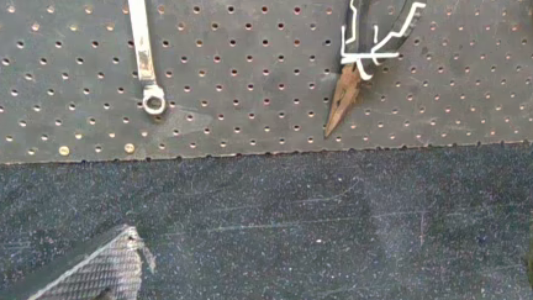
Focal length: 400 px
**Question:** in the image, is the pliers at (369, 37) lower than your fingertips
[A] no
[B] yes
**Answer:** [A]

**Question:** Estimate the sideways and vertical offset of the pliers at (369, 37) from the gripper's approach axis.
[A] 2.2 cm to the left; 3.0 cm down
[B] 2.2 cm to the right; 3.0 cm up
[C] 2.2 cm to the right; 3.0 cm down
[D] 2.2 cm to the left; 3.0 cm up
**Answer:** [C]

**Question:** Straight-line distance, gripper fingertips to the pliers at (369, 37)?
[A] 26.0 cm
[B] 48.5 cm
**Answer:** [A]

